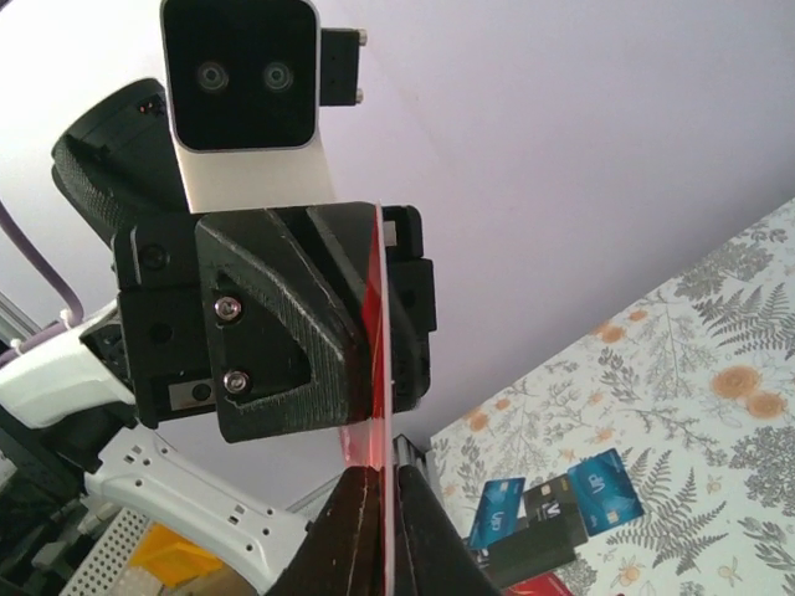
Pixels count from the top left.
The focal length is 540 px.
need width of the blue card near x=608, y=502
Looks like 5.1cm.
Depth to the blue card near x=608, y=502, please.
Estimated at 49.1cm.
